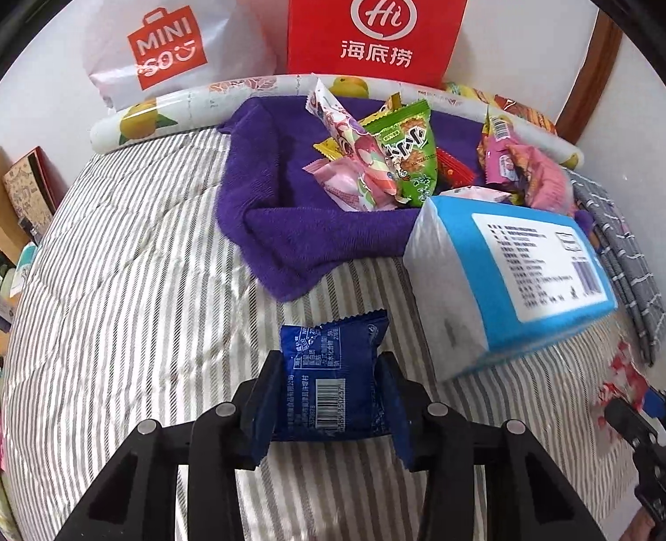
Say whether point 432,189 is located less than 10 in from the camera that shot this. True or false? true
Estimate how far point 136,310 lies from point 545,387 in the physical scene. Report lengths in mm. 284 mm
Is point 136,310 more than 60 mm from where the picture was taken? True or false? true
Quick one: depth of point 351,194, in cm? 17.6 cm
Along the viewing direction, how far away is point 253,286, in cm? 16.0 cm
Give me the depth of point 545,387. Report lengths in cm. 13.5 cm
